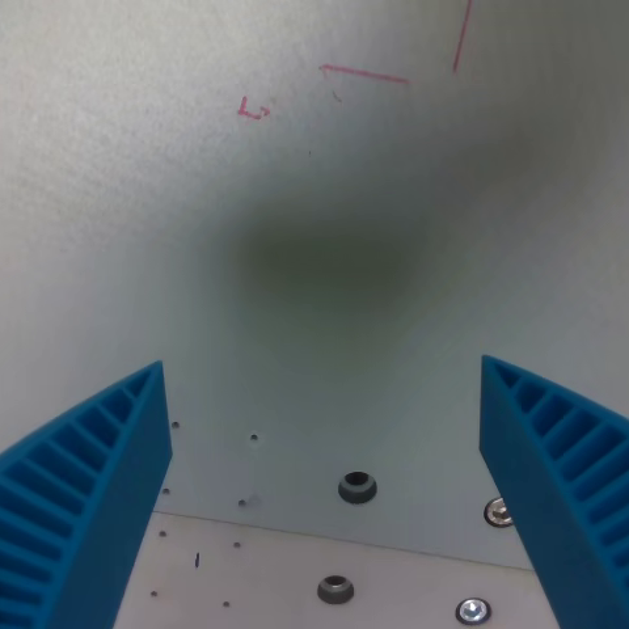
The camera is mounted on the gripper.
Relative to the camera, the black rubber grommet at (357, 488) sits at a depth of 38.0 cm.
